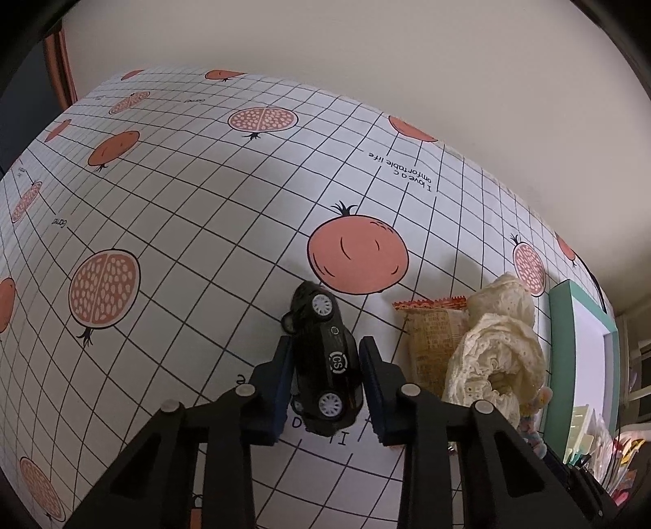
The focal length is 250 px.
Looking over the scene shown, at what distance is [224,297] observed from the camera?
0.447 feet

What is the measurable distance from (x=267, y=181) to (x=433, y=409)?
0.18 m

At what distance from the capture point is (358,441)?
0.378 feet

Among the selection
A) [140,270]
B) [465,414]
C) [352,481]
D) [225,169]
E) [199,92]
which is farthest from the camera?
[199,92]

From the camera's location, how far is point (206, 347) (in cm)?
12.2

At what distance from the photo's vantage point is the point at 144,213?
0.489 feet

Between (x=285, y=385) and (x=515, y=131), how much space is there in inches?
15.23

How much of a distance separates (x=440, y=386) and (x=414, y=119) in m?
0.33

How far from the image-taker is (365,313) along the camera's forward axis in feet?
0.48

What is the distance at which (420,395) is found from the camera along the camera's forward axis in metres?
0.07

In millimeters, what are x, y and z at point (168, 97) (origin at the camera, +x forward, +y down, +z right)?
(226, -252, -215)

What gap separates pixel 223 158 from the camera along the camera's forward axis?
18.3cm

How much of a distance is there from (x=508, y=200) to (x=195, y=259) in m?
0.34

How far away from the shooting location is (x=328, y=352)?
10.3 cm

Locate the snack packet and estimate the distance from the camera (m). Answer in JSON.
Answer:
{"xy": [433, 345], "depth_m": 0.121}

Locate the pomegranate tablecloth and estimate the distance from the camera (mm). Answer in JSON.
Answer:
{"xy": [183, 195], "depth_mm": 161}

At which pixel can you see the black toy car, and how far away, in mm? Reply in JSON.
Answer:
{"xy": [323, 358], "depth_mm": 102}

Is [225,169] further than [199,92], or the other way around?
[199,92]

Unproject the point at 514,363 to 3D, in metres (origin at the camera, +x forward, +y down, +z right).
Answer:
(0.099, 0.045, 0.102)

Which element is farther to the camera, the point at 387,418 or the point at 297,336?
the point at 297,336
